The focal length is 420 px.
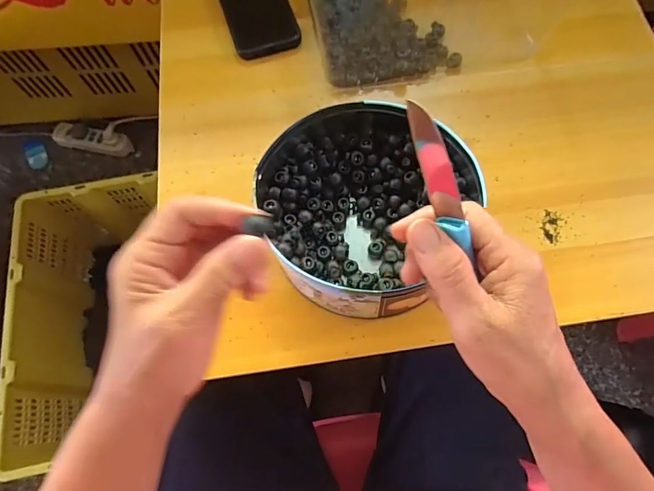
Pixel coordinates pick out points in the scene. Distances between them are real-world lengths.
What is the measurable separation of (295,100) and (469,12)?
0.254 metres

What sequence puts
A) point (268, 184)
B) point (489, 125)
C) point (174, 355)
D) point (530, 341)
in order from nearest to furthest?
point (530, 341) → point (174, 355) → point (268, 184) → point (489, 125)

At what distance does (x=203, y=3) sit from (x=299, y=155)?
10.60 inches

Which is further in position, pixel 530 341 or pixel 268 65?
pixel 268 65

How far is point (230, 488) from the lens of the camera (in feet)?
1.371

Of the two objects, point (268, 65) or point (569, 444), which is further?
point (268, 65)

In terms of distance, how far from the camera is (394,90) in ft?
1.587

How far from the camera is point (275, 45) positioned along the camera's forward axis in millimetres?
508

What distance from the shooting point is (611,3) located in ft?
1.640

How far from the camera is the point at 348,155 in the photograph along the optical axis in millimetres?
408

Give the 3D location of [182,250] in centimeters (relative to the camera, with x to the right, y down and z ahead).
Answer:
(-8.4, 0.3, 25.2)

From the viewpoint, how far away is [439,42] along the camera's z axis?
496 millimetres

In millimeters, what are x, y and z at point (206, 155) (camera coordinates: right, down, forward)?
(-128, -96, 463)

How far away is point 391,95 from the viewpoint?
1.580 feet

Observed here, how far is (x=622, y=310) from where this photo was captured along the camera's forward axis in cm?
37.7

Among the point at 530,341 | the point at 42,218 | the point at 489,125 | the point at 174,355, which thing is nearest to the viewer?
the point at 530,341

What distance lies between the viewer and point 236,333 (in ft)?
1.274

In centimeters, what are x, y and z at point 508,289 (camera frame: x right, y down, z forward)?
(9.6, 2.3, 21.4)

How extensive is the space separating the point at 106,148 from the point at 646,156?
1.109 metres

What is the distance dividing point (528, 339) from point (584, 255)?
0.249 m

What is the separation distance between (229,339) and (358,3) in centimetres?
42.2

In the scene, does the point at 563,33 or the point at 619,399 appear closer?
the point at 563,33

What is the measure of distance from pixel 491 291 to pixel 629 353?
857 millimetres
